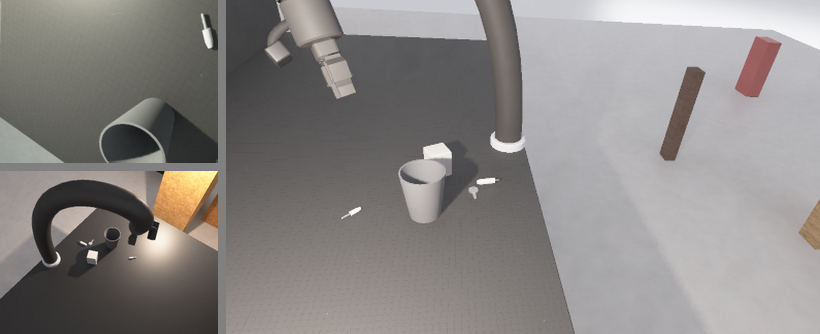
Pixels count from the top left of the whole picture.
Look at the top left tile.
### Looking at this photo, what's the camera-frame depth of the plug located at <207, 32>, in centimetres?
around 26.1 centimetres

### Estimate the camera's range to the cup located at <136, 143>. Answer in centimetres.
around 31.7 centimetres

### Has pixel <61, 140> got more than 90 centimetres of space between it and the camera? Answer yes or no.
no

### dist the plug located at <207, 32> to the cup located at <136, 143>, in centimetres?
around 17.2 centimetres

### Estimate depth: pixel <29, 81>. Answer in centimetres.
around 44.2 centimetres

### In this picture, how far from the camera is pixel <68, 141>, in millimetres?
around 451 millimetres

